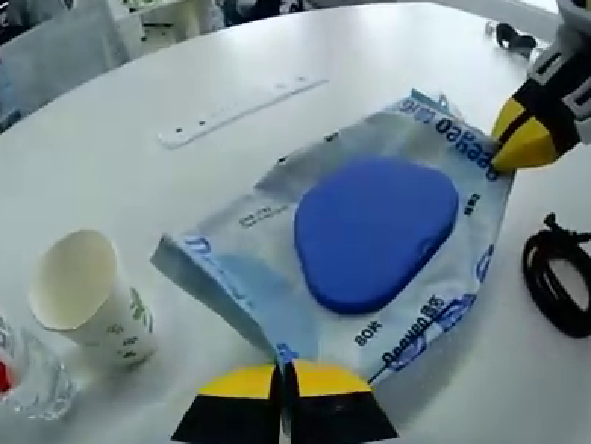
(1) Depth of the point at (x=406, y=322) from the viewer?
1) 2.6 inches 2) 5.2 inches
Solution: 2)
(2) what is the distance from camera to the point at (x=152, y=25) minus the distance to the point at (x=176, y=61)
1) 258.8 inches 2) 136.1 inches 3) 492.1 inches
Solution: 2)
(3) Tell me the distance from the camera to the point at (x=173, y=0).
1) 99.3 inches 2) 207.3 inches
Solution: 1)
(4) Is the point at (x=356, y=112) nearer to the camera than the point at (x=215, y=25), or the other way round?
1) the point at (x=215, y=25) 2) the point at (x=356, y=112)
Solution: 2)
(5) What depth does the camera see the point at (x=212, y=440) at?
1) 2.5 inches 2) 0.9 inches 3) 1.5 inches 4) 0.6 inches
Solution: 1)
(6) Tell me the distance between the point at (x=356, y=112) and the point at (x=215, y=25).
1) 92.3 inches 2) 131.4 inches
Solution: 1)
